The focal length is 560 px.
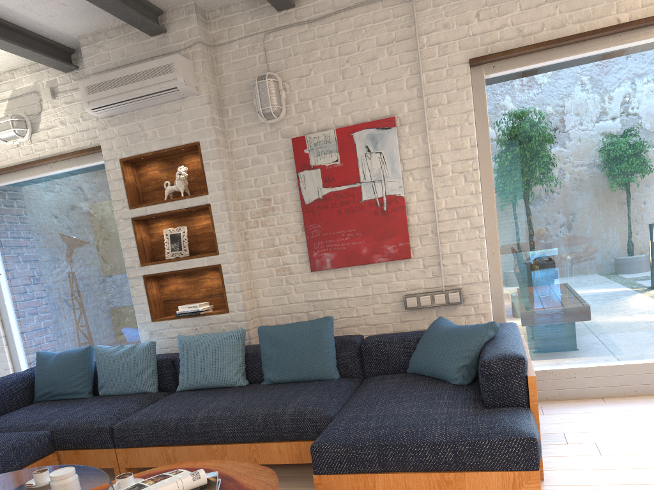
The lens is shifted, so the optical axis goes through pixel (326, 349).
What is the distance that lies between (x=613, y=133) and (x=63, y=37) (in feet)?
12.7

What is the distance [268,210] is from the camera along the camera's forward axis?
13.6 feet

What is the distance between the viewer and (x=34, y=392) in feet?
14.2

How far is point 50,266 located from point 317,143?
105 inches

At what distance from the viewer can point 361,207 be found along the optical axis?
392 centimetres

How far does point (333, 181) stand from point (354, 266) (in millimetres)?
614

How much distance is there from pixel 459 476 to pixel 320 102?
109 inches

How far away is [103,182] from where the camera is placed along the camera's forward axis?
4.58 m

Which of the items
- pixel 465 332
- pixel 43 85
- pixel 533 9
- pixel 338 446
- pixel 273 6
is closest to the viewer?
pixel 338 446

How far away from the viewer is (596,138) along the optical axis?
3.54 m

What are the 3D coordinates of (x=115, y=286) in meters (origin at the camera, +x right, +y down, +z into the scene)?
(-1.81, -0.53, 4.76)

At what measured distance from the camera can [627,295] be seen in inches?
145

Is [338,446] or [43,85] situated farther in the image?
[43,85]

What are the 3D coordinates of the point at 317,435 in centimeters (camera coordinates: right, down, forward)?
(-5, 47, 303)

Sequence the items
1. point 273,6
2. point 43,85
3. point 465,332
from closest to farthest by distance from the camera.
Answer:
1. point 465,332
2. point 273,6
3. point 43,85

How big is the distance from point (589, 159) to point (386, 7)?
165 centimetres

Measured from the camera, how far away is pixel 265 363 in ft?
12.3

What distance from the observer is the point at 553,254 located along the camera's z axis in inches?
148

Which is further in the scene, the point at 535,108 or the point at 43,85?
the point at 43,85

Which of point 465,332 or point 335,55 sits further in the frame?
point 335,55

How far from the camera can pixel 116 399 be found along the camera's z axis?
3980 millimetres

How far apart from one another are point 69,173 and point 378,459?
148 inches

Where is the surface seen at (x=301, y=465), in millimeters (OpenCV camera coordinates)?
(-153, 709, 3380)
